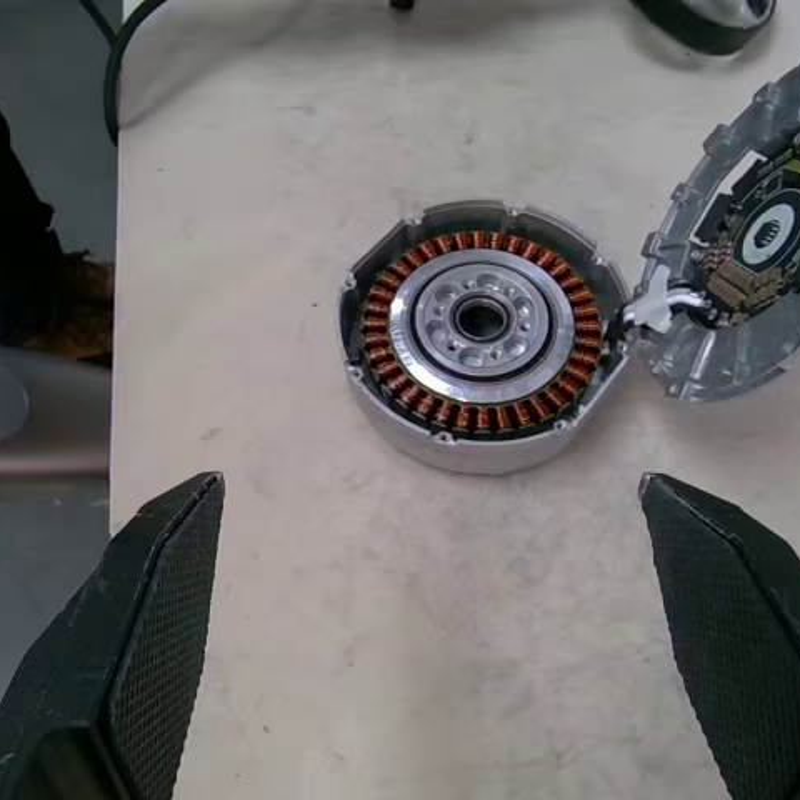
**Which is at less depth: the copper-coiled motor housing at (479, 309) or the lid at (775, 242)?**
the lid

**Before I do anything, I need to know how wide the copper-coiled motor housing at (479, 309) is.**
approximately 3.3 in

